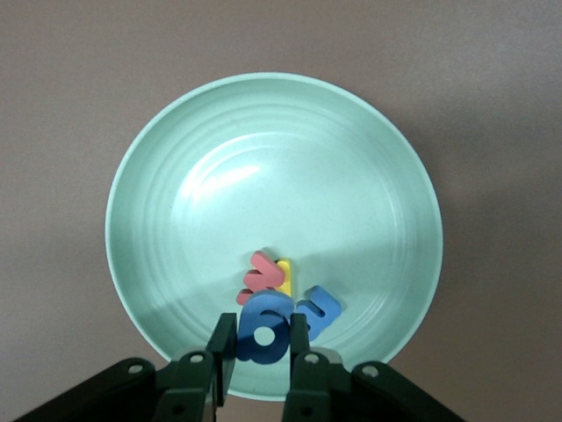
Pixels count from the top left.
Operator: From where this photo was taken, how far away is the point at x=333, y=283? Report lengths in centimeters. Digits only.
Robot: 22.5
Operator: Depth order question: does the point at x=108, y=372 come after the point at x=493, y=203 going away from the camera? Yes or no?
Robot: No
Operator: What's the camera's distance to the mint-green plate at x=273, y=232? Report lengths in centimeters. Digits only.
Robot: 22.2
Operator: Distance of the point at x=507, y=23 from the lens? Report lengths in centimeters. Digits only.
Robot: 19.1
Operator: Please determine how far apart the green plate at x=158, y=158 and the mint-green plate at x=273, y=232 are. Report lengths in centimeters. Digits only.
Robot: 8.6
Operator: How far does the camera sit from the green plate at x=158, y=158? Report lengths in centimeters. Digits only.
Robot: 21.0
